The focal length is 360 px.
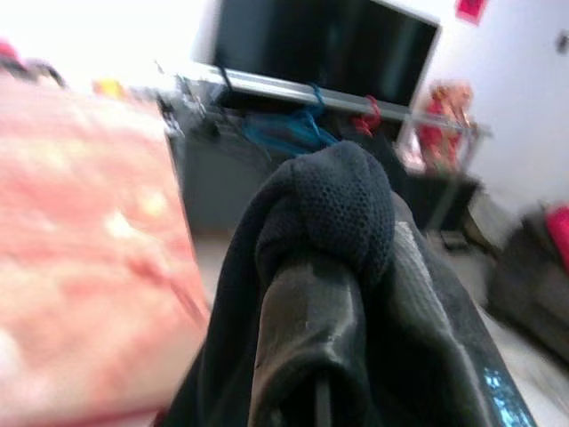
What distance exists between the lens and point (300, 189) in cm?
6.7

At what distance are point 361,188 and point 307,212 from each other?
11mm

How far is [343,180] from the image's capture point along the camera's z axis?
68mm

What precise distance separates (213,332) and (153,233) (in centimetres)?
23.2

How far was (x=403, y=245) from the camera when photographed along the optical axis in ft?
0.22

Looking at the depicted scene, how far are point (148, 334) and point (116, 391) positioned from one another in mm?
38

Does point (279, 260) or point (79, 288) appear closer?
point (279, 260)

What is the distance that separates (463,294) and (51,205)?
0.35m

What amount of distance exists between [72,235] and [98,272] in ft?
0.18

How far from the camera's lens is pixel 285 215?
7.0 cm

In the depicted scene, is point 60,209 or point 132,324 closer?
point 132,324

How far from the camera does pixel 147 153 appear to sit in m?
0.51

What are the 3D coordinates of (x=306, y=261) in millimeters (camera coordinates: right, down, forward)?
(4, 9, 64)

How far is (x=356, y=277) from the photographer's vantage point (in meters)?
0.06

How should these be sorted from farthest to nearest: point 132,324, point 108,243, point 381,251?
1. point 108,243
2. point 132,324
3. point 381,251

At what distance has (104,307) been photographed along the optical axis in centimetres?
22.1

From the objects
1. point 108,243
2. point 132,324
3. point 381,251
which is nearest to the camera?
point 381,251

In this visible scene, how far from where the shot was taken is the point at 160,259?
27.9 centimetres

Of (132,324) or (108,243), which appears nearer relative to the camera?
(132,324)

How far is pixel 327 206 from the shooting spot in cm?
6.3

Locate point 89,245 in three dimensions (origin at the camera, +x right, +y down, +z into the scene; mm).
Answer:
(-149, 28, 274)

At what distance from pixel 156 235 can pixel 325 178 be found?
273mm

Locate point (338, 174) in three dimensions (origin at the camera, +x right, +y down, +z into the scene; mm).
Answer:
(11, -7, 69)
